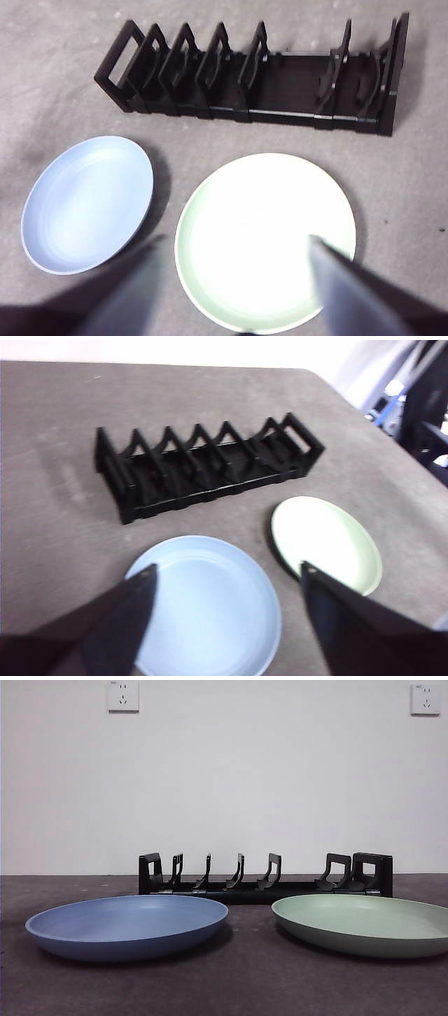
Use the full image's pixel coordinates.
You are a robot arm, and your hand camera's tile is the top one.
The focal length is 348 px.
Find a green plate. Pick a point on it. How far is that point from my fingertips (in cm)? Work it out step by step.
Where the fingertips would meet: at (246, 258), depth ≈ 12.3 cm
Green plate: at (266, 239), depth ≈ 40.1 cm
Forward = object depth − fingertip depth = 40.1 − 12.3 = 27.8 cm
Right of the fingertips ≈ 2.5 cm
Down from the fingertips ≈ 4.5 cm
Distance = √(forward² + right² + down²) = √(27.8² + 2.5² + 4.5²) = 28.3 cm
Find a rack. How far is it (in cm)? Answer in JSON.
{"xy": [257, 78], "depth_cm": 49.3}
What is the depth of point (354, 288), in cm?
9.4
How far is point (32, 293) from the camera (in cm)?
45.8
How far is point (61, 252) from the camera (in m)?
0.469
